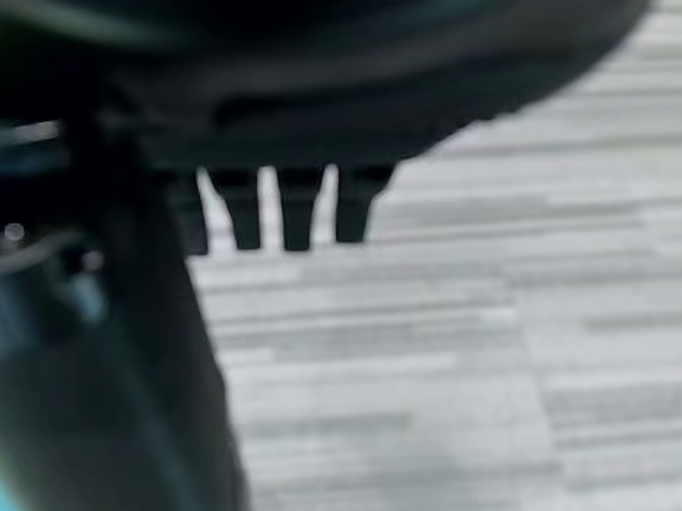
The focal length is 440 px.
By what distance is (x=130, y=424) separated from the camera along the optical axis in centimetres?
6.6

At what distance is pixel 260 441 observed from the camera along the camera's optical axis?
565mm

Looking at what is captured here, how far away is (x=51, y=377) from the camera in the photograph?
0.057 meters

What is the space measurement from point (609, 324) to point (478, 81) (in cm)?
68.1

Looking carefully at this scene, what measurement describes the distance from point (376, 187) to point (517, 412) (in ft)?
1.849

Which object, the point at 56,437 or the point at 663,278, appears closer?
the point at 56,437

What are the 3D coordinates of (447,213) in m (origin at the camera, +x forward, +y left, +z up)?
(0.686, -0.158, 0.063)

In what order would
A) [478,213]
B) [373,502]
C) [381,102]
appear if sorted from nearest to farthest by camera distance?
1. [381,102]
2. [373,502]
3. [478,213]

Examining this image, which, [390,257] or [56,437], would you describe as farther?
[390,257]

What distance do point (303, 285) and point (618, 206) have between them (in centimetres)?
47.9

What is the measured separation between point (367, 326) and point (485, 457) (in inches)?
8.37

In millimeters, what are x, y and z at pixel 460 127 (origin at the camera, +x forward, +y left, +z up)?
(70, -18, 20)

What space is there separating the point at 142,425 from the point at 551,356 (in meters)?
0.641

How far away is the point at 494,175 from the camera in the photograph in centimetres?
71.0

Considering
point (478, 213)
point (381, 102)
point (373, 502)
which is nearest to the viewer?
point (381, 102)

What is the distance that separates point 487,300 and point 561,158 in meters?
0.266

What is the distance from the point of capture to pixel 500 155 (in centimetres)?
72.2

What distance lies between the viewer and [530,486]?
56.6 cm

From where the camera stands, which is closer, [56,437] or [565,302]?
[56,437]

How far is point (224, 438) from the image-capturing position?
0.280ft

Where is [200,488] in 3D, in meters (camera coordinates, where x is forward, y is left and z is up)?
(0.081, 0.026, -0.044)

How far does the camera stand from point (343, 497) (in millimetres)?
547

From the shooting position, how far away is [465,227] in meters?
0.680
